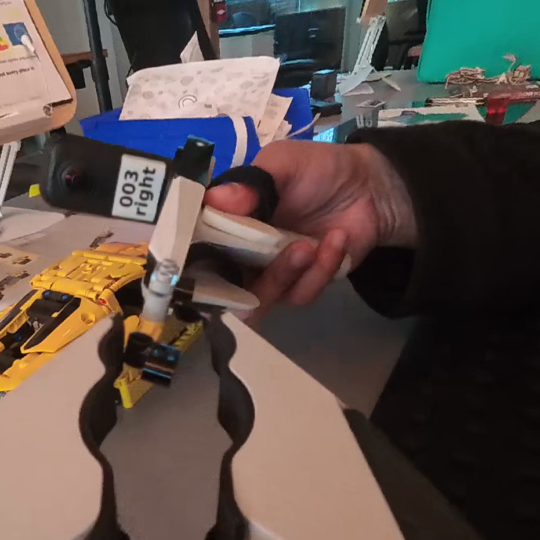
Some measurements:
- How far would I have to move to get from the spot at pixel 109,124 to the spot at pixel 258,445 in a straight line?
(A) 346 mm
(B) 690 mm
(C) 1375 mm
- B
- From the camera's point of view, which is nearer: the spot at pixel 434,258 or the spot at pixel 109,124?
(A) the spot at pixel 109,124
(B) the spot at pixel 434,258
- B
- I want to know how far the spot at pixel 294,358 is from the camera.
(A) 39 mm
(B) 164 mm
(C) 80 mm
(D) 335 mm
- D
